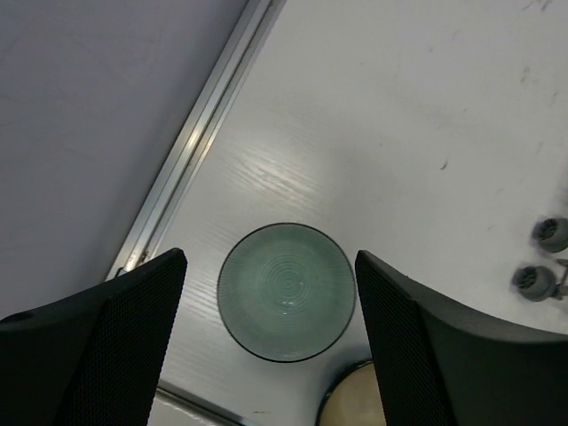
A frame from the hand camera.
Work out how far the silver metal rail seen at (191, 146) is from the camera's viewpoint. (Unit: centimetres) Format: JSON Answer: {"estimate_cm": 35.7}
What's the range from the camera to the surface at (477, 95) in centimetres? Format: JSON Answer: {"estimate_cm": 36.0}
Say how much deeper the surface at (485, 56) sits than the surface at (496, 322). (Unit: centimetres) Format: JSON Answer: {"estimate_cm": 28.9}
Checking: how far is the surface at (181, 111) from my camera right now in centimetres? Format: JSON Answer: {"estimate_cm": 35.4}
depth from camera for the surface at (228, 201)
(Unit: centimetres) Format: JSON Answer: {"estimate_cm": 34.0}
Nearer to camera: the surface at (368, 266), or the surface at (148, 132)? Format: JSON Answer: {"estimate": "surface at (368, 266)"}
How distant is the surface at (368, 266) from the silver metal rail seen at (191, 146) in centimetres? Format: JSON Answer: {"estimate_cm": 27.5}
